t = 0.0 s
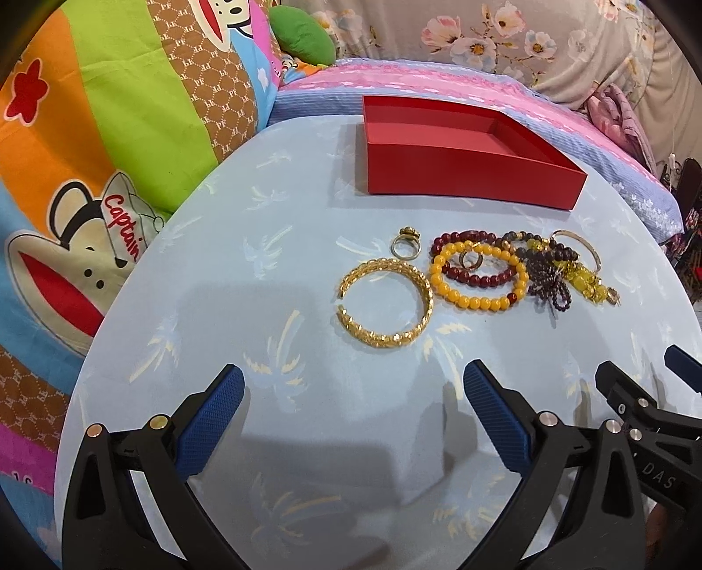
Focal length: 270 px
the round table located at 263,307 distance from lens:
6.3 in
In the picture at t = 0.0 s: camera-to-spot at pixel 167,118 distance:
8.5 in
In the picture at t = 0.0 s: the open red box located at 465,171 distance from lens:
8.2 in
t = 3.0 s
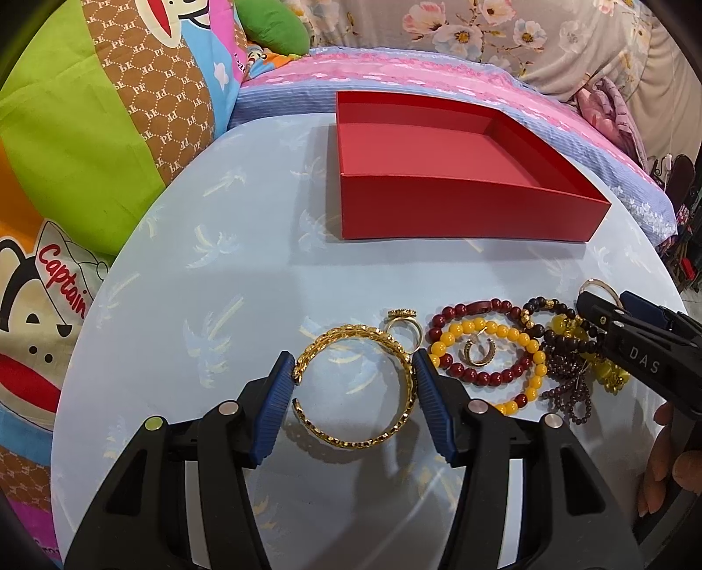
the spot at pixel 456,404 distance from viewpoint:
3.0 in
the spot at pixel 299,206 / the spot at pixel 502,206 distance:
5.9 in
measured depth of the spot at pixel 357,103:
11.6 in
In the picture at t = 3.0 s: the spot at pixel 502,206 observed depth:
6.2 in
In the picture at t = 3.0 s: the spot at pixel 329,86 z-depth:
14.5 in
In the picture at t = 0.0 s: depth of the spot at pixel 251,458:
4.1 in
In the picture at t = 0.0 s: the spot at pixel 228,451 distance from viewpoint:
4.1 in
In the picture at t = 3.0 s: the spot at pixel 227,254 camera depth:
6.8 in
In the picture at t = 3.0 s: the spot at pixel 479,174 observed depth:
9.6 in
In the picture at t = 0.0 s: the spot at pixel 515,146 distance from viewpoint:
12.8 in
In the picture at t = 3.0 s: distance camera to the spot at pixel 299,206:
8.0 in
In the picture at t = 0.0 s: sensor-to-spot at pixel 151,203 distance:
9.6 in
